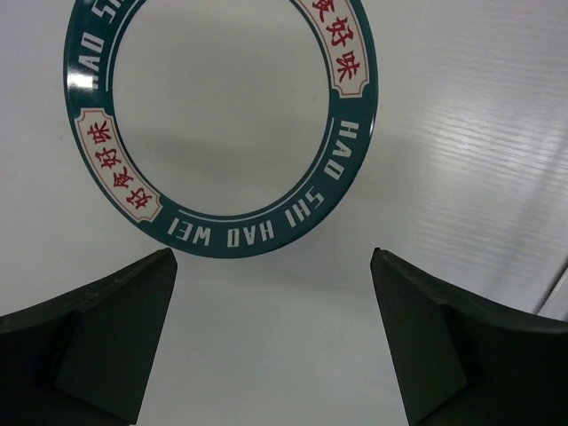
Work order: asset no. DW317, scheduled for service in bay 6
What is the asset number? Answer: DW317
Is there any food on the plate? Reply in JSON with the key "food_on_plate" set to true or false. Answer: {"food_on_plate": false}
What's the depth to the tabletop at x=496, y=133 in mm? Return JSON. Answer: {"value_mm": 168}
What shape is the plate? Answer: Round
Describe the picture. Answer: A white plate with a dark green rim bearing Chinese characters and Latin lettering sits on a pale surface, with two dark gripper fingers in the foreground.
